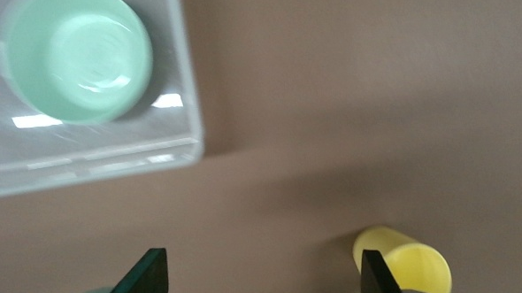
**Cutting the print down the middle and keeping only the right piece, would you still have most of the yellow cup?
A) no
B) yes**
B

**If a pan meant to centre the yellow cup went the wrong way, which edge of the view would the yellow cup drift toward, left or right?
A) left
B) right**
B

